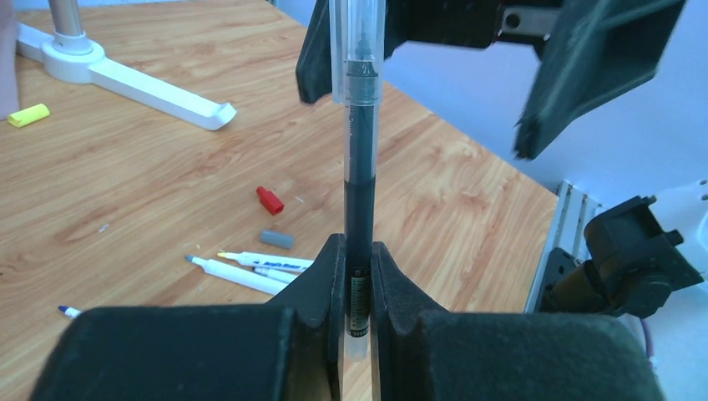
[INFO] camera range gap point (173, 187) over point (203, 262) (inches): 1.9
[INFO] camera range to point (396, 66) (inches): 28.2
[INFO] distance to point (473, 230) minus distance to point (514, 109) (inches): -6.8
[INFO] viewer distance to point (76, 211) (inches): 11.9
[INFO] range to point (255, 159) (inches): 16.4
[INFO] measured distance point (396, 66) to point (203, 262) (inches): 22.2
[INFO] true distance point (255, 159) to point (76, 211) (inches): 6.9
